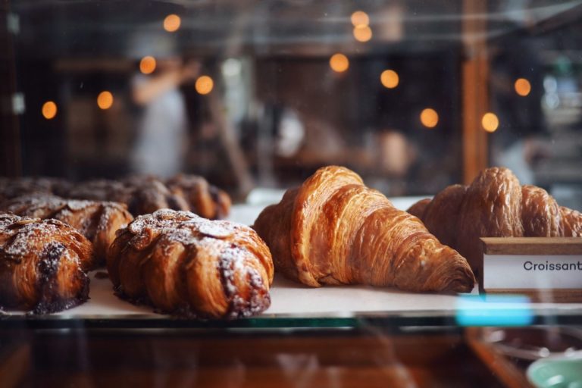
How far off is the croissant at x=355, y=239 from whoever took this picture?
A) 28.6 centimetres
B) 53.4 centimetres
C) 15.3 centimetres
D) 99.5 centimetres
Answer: B
